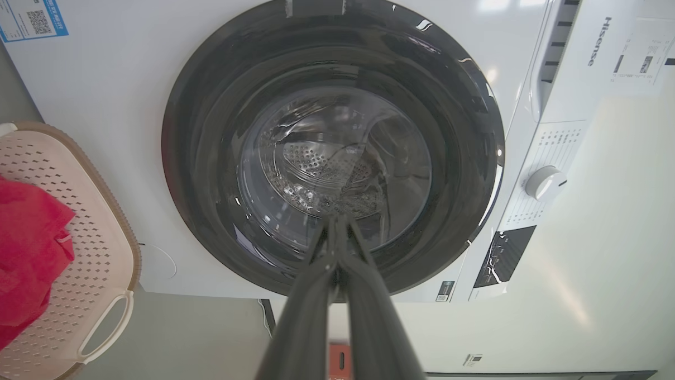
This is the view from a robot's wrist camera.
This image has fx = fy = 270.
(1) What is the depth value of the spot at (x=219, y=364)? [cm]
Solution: Approx. 111.2 centimeters
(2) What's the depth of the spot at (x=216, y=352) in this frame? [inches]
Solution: Approx. 42.6 inches
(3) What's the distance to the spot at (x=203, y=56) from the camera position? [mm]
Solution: Approx. 367 millimeters
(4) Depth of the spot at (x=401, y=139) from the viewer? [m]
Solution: Approx. 0.438 meters
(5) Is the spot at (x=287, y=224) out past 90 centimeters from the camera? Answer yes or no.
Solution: No
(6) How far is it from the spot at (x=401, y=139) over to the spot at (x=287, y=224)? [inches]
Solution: Approx. 10.8 inches
